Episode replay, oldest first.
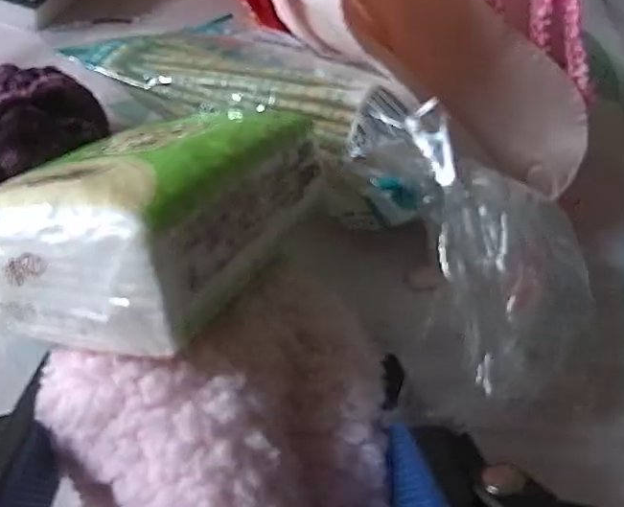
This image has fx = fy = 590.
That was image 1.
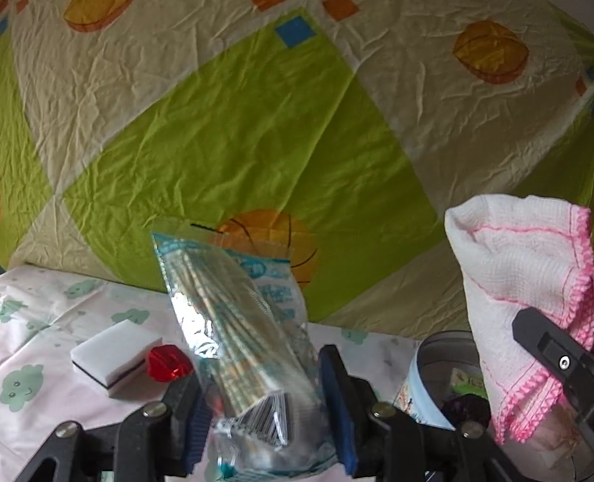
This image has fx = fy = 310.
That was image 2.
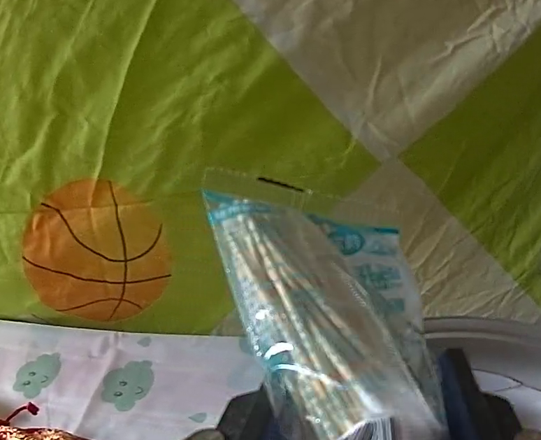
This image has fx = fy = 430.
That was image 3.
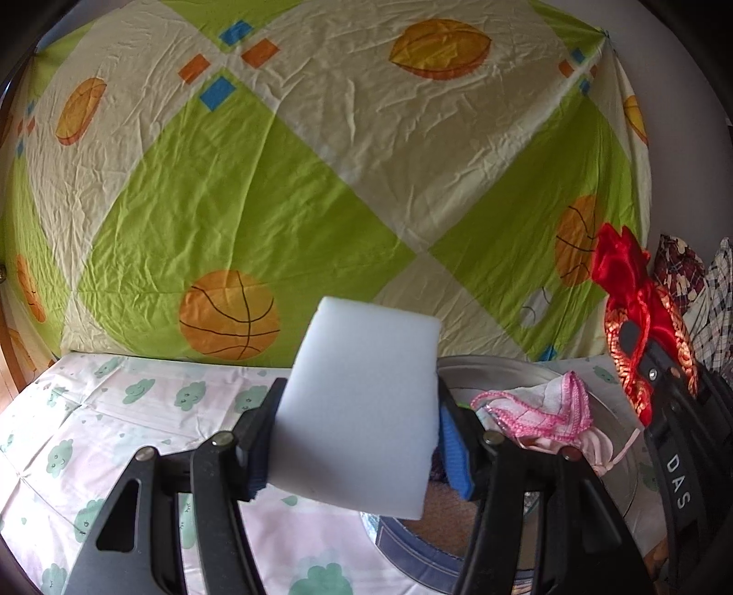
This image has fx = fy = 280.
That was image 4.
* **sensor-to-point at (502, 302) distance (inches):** 15.4
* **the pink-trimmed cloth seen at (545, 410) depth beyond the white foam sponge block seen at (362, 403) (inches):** 4.6
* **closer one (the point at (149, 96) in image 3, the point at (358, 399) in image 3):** point at (358, 399) in image 3
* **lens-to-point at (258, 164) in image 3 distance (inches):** 13.1
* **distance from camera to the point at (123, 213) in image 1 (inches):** 3.1
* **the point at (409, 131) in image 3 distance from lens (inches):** 12.9
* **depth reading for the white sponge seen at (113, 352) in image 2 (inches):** 9.2
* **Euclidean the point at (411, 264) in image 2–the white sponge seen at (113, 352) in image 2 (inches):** 15.2
